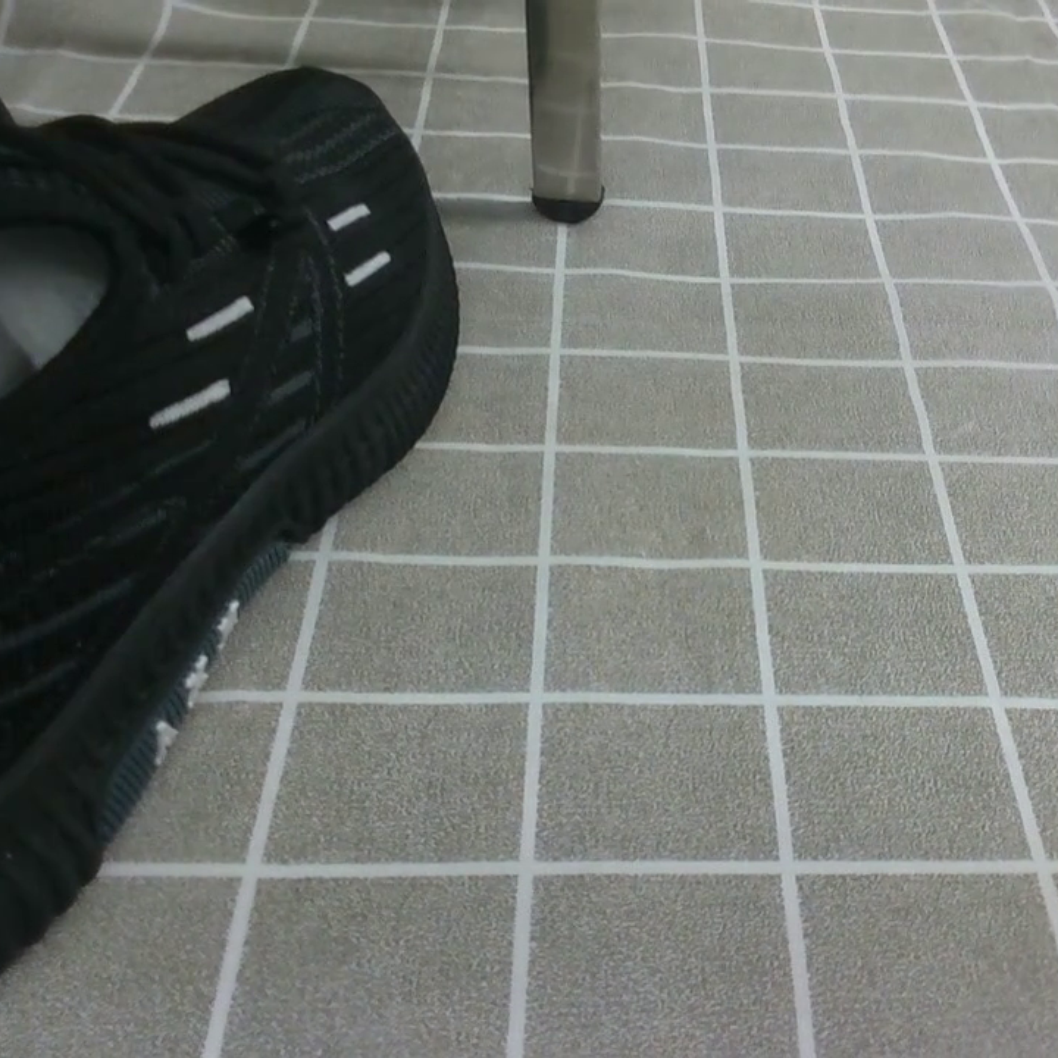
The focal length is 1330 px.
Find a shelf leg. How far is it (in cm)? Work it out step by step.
Location: (566, 102)
Edge pixels: (529, 113), (600, 110)
Size in the image = sqrt((600 - 529)**2 + (113 - 110)**2) = 71 px
Actual size ~ 2.0 cm
Distance = focal length * actual size / size in the image = 1330 * 2.0 / 71 = 37.5 cm
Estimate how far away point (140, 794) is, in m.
0.238
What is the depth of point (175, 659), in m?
0.240
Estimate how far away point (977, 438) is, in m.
0.329
